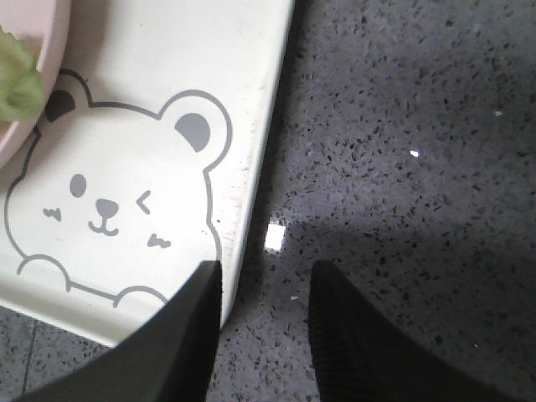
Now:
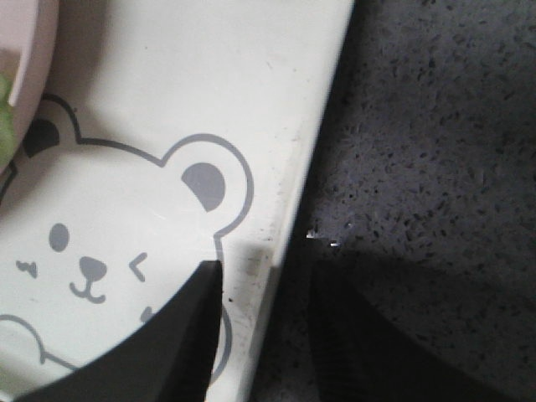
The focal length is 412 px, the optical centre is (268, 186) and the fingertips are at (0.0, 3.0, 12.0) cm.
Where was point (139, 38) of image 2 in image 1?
[135, 18]
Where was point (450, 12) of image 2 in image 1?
out of view
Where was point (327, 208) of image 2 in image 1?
[291, 142]
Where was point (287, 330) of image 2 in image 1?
[264, 242]
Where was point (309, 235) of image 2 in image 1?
[278, 166]
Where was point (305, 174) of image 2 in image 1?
[272, 115]
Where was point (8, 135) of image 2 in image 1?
[37, 91]
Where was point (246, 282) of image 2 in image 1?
[230, 205]
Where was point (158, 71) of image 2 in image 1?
[152, 43]
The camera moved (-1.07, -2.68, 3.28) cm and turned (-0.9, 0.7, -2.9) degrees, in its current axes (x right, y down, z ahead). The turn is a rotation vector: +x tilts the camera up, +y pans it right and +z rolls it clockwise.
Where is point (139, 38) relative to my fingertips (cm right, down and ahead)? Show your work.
Same point in image 1: (135, 18)
Lens distortion: small
With the camera's turn undone = (135, 18) rotated by (0.9, -0.7, 2.9) degrees = (137, 3)
Parallax in y = 3 - 38 = -35 px
Pixels from centre = 3 - 186 = -183 px
Depth = (focal length × move down - pixels from centre × move ahead) / parallax = (412 × (-2.68) - (-183) × 3.28) / (-35) = (-1104.16 - (-600.24)) / (-35) = -503.92 / (-35) = 14.4 cm
Right of the camera = (x - centre x) × depth / focal length = (139 - 268) × 14.4 / 412 = -4.5 cm
Down from the camera = (y - centre y) × depth / focal length = (38 - 186) × 14.4 / 412 = -5.2 cm
Offset = (right, down, depth) - fingertips = (-4.5, -5.2, 14.4) - (0.0, 3.0, 12.0) = (-4.5, -8.2, 2.4) cm
Would the fingertips close on that exact spot? no
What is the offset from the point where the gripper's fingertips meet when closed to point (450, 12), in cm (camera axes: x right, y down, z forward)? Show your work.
Same point in image 1: out of view, so can't triangulate
Depth by eye ≈ 12.0 cm
Right of the camera = (x - centre x) × depth / focal length = (450 - 268) × 12.0 / 412 = 5.3 cm
Down from the camera = (y - centre y) × depth / focal length = (12 - 186) × 12.0 / 412 = -5.1 cm
Offset = (right, down, depth) - fingertips = (5.3, -5.1, 12.0) - (0.0, 3.0, 12.0) = (5.3, -8.1, 0.0) cm
Would the fingertips close on that exact spot? no
